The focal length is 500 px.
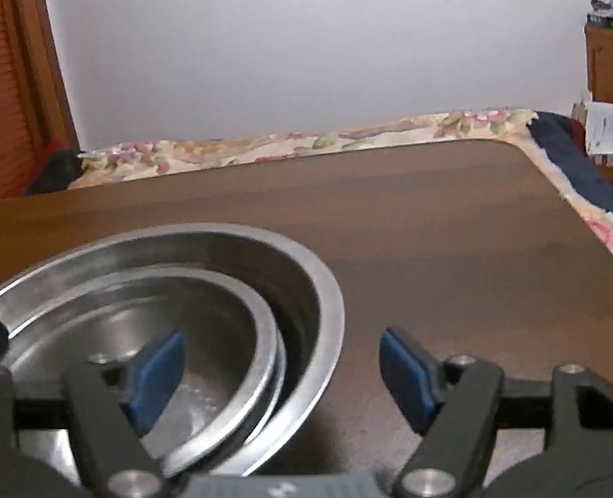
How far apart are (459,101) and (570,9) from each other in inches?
26.89

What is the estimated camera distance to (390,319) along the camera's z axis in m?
0.24

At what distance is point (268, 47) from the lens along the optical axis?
2.04 m

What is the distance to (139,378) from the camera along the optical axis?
98 mm

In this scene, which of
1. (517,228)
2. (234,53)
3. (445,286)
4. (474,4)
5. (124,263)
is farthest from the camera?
(234,53)

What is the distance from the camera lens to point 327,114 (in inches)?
85.09

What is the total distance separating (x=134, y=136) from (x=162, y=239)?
2.30 metres

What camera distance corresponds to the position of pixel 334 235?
1.083 ft

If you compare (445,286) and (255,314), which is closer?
(255,314)

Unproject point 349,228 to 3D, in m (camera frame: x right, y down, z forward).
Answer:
(0.029, -0.014, 0.338)

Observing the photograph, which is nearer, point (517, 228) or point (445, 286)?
point (445, 286)

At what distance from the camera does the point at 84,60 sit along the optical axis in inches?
84.21

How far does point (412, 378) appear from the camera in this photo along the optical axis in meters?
0.10

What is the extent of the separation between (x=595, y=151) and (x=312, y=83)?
1229 mm

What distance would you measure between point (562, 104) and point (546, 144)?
107.0 centimetres

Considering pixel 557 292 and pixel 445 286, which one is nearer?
pixel 557 292

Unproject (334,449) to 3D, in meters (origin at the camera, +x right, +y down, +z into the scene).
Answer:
(0.011, 0.075, 0.176)

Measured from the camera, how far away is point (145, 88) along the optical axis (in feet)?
7.16

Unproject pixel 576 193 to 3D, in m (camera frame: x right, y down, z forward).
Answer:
(0.551, -0.106, 0.912)

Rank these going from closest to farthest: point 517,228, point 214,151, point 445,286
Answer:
point 445,286
point 517,228
point 214,151

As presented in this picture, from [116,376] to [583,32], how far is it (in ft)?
7.73

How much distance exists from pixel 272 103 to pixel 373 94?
44.9 cm

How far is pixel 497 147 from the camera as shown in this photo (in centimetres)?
42.8
